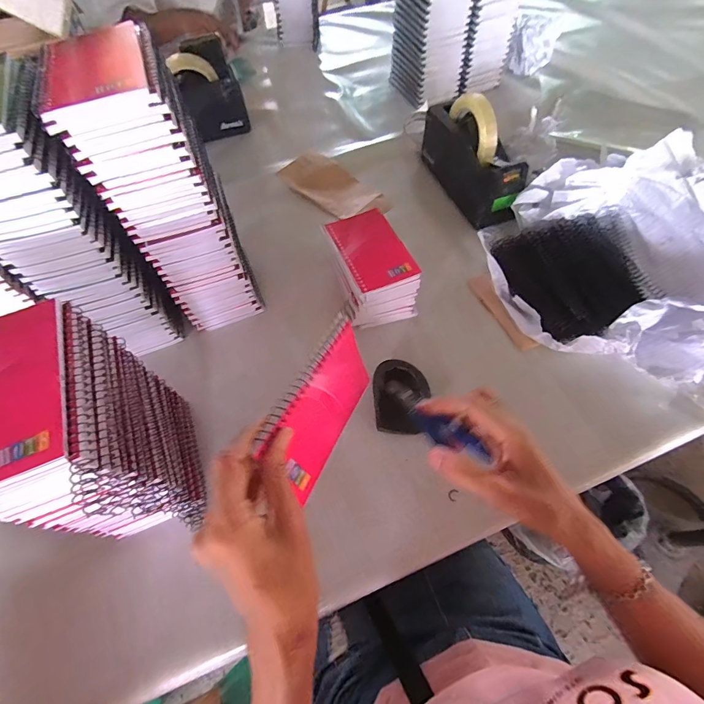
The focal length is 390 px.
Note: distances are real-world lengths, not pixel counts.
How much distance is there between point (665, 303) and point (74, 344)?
585 millimetres

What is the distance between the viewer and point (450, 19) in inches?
25.13

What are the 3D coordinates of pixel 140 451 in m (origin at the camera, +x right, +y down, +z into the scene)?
(-0.171, 0.080, 0.314)

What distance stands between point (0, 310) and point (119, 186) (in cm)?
19.0

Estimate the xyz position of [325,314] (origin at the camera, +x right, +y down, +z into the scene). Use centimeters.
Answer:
(-3.6, -5.1, 52.1)

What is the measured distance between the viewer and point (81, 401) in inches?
10.21

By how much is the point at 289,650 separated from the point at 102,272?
1.226 ft

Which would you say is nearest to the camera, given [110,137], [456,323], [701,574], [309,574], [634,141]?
[309,574]

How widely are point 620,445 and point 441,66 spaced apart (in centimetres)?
68.7

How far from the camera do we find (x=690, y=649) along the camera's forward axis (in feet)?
0.97

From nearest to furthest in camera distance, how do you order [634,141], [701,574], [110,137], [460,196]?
1. [110,137]
2. [460,196]
3. [634,141]
4. [701,574]

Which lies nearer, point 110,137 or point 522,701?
point 522,701

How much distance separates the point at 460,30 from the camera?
2.163 ft

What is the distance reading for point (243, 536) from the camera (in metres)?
0.23

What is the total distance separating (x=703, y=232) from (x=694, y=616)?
1.331 ft

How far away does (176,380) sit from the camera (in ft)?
1.57

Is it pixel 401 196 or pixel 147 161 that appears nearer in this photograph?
pixel 147 161

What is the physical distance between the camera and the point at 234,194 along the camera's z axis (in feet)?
2.03

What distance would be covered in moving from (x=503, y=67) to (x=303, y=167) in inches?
17.97

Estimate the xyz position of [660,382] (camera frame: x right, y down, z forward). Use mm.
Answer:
(338, 34, 425)

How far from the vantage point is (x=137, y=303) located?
43.9cm

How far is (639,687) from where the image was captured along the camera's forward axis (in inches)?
9.58

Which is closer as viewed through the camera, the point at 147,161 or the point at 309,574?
the point at 309,574
